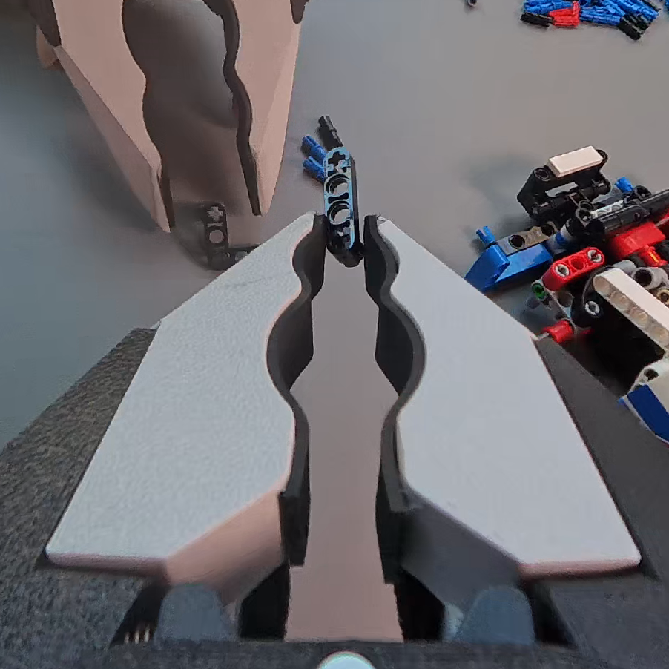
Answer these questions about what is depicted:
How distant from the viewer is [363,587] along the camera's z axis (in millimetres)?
174

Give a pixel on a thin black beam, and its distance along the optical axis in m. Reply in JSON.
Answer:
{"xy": [338, 190], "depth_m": 0.149}

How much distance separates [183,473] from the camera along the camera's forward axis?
75 mm

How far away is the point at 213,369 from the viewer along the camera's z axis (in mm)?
90

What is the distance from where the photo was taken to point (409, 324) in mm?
98

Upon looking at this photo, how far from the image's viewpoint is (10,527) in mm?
70
